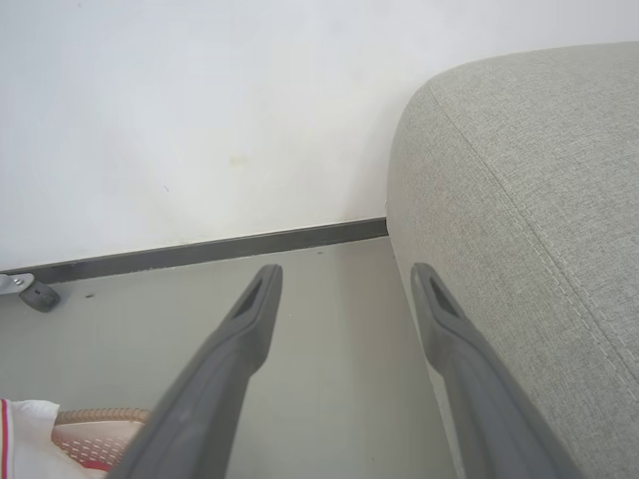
- Guess how far the spot at (585, 109) is from the lens.
[1] 459 mm
[2] 219 mm
[3] 50 mm
[4] 104 mm
- [2]
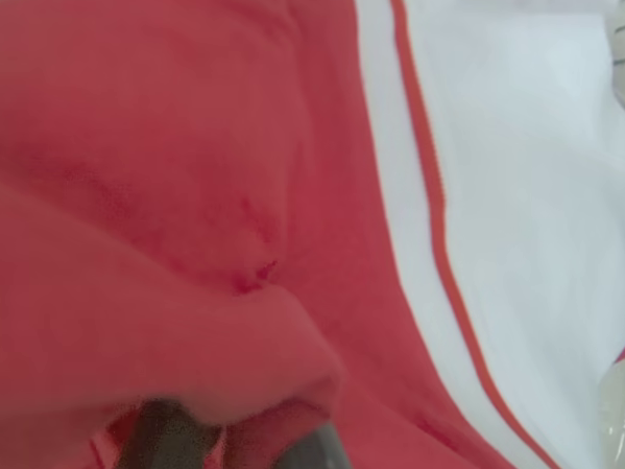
- Guess how far the spot at (607, 144) is from the lens.
[1] 161 mm
[2] 453 mm
[3] 96 mm
[4] 270 mm
- [1]
